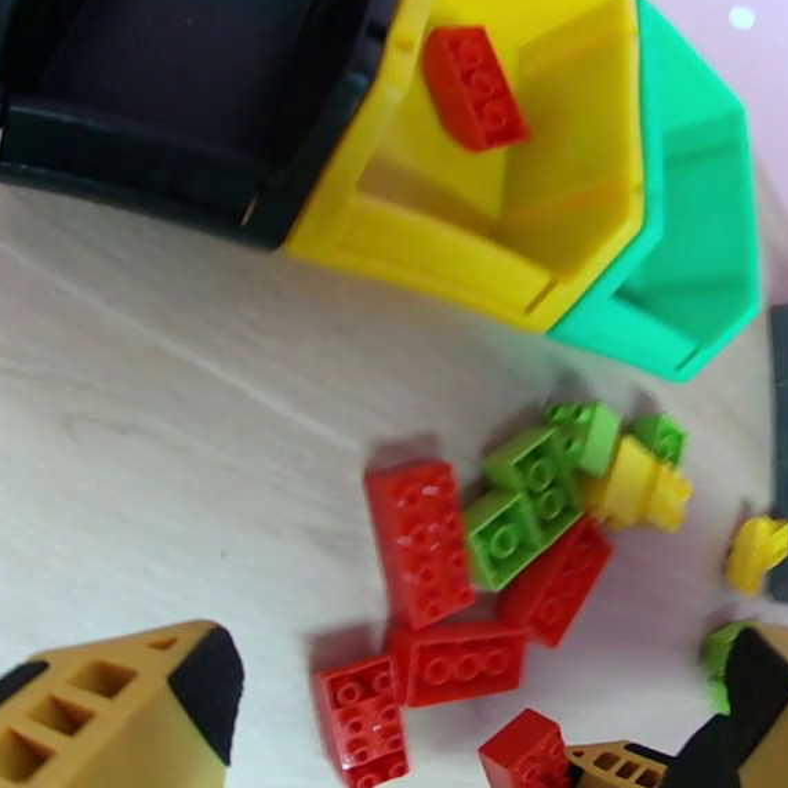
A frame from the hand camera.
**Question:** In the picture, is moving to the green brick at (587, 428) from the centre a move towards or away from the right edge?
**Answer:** towards

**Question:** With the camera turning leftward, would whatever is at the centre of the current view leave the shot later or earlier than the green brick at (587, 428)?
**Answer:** later

